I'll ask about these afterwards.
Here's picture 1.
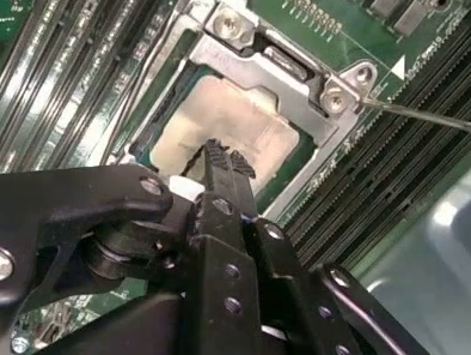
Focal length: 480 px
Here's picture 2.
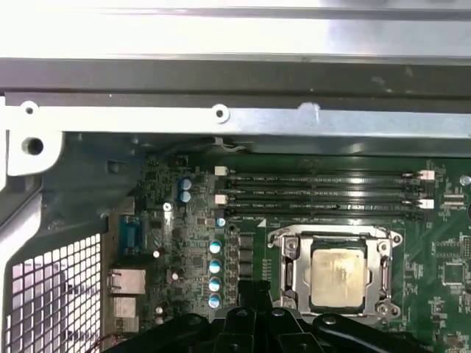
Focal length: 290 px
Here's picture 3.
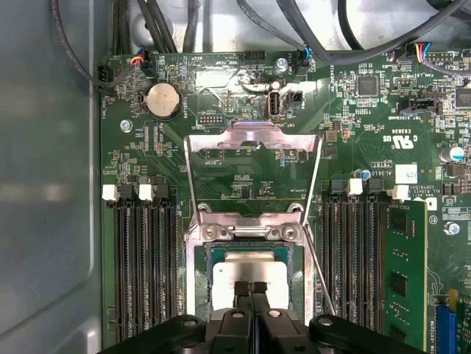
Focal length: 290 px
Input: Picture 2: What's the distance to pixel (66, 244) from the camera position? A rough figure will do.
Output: 0.15 m
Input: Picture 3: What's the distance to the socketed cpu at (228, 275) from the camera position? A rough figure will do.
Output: 0.17 m
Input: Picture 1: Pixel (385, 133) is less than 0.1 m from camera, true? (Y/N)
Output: N
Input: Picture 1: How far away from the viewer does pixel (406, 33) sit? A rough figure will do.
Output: 0.16 m
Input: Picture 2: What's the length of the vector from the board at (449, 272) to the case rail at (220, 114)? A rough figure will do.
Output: 0.24 m
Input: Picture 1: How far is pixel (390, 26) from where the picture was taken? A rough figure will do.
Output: 0.16 m
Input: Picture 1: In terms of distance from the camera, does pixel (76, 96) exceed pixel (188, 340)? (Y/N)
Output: Y
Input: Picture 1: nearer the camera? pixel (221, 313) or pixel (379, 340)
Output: pixel (221, 313)
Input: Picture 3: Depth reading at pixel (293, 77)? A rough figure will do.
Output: 0.18 m
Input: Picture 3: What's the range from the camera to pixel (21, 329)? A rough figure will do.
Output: 0.12 m
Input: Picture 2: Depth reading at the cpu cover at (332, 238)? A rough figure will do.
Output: 0.22 m
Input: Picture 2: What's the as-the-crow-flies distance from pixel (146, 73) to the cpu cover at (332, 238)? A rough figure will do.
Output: 0.19 m
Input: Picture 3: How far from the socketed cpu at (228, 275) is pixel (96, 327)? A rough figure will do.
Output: 0.09 m
